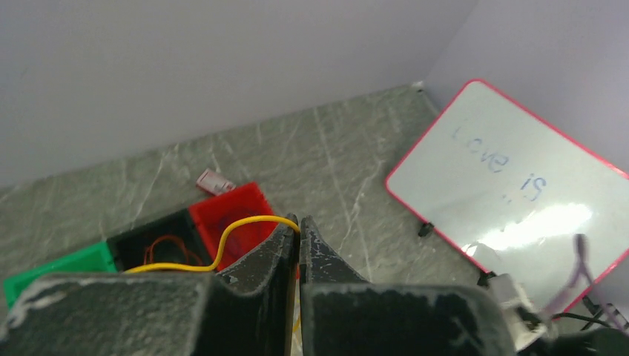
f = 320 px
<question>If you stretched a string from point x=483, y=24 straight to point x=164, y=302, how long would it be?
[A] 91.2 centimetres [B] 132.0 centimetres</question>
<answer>A</answer>
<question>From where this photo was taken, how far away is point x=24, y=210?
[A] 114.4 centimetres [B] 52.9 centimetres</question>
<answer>B</answer>
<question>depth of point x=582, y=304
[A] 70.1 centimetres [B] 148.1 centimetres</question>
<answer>A</answer>
